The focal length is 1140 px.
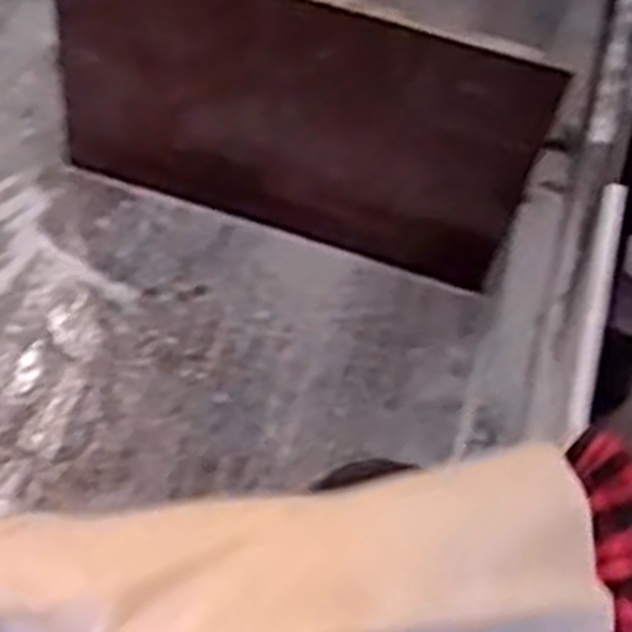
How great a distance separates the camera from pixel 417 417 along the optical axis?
1.389m

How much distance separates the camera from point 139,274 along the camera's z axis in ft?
4.701

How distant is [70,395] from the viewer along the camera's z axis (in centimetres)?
131.3

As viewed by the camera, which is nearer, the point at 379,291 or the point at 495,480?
the point at 495,480

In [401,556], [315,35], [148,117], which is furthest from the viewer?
[148,117]

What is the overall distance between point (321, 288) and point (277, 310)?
6.3 cm

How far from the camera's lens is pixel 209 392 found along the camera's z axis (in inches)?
52.61

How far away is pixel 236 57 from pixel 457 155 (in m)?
0.267

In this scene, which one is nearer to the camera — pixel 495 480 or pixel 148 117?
pixel 495 480

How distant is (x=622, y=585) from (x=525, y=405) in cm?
81.8

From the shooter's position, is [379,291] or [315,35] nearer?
[315,35]

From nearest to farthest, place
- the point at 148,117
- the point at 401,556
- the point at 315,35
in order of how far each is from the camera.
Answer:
the point at 401,556 < the point at 315,35 < the point at 148,117

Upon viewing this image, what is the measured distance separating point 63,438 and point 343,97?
0.497m

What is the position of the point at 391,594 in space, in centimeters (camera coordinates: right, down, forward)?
(1.8, 6.7, 28.5)

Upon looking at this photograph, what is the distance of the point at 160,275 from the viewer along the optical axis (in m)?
1.441

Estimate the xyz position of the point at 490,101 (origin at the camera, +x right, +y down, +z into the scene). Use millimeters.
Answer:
(178, -221, 1173)

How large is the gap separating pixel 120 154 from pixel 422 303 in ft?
1.397

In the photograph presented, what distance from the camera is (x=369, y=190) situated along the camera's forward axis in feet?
4.505

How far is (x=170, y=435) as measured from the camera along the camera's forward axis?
1.311 metres

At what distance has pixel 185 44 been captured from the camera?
4.071ft

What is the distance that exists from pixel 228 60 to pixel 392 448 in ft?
1.606

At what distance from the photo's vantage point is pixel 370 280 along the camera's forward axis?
140.9 centimetres

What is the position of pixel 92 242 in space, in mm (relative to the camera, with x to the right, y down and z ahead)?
(-285, -95, 1432)
